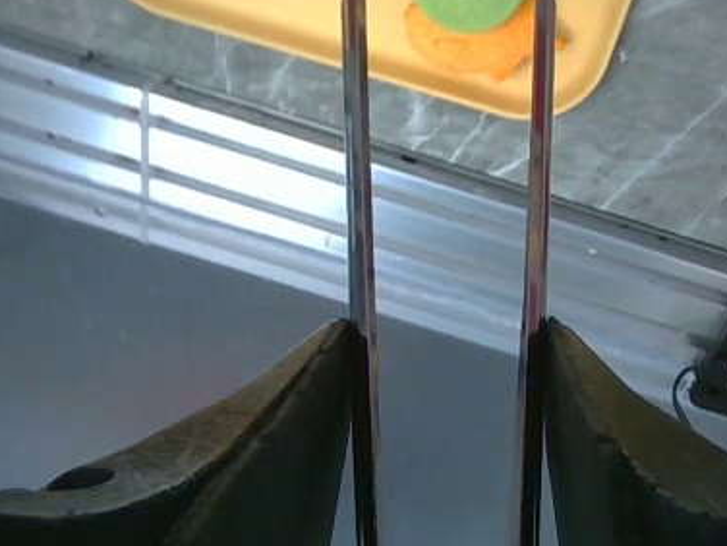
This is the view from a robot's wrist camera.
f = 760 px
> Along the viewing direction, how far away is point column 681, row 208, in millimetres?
About 336 millimetres.
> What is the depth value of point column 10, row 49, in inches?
About 15.1 inches.
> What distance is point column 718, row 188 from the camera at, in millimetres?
About 326 millimetres.
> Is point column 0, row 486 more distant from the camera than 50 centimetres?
Yes.
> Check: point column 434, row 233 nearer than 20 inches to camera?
Yes.
